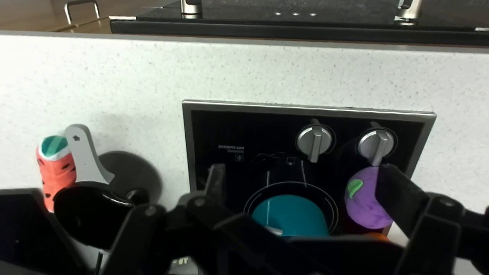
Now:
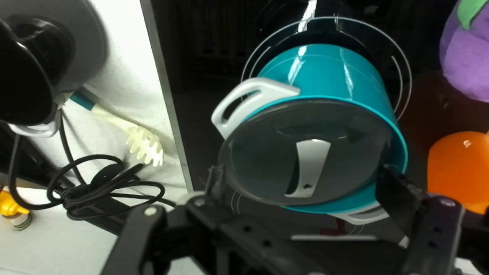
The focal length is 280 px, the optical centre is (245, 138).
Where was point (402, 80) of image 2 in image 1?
[333, 208]
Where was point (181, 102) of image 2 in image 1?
hidden
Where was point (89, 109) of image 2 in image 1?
hidden
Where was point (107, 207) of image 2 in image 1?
out of view
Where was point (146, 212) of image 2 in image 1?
on the gripper
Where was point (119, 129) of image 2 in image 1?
hidden
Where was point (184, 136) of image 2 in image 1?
hidden
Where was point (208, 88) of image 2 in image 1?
hidden
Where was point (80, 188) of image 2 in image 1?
out of view
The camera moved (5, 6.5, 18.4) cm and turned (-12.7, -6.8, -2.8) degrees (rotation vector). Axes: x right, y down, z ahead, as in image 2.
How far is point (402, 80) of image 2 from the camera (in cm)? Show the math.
Same point in image 1: (333, 208)
Lens distortion: small
Corrected for the turn = (333, 208) rotated by (12.7, 6.8, 2.8) degrees = (366, 151)
Parallax in y = 151 - 80 = 71 px
Pixels from centre = 151 - 138 = 13 px
Depth = (focal length * move down - pixels from centre * move ahead) / parallax = (280 * 6.5 - 13 * 18.4) / 71 = (1820 - 239.2) / 71 = 1580.8 / 71 = 22.3 cm
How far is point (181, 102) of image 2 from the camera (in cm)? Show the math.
Same point in image 1: hidden, so can't triangulate
Depth by eye: about 28.4 cm
